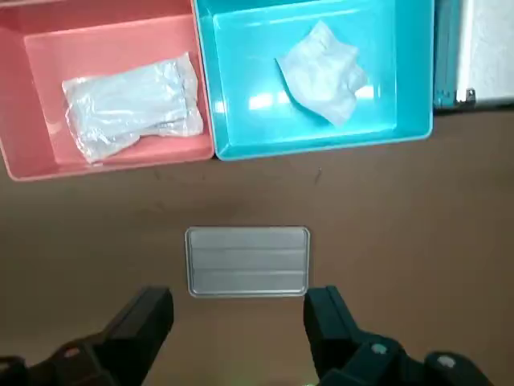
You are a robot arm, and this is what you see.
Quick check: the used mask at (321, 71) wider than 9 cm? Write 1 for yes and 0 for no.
1

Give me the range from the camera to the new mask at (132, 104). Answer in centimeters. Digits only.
52.0

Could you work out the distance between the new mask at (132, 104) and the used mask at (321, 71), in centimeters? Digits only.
32.0

